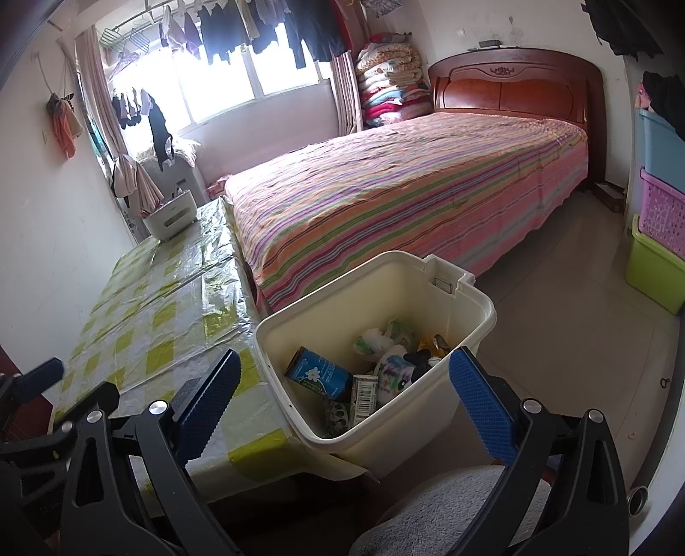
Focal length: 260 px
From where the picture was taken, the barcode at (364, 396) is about 11in away.
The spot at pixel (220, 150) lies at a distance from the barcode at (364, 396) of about 114in.
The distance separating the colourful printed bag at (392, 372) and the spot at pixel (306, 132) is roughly 120in.
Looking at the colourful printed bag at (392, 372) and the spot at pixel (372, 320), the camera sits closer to the colourful printed bag at (392, 372).
